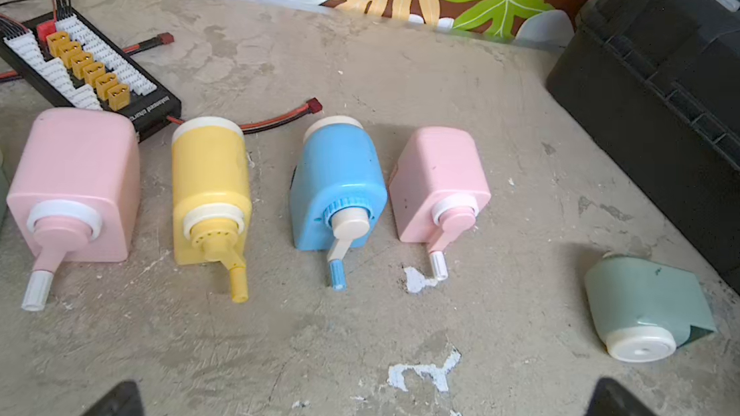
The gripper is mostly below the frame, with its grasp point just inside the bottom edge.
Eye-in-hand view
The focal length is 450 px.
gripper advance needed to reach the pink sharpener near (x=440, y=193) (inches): 8.6
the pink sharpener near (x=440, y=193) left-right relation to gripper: right
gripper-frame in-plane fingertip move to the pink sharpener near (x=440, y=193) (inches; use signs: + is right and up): (2.0, -3.4)
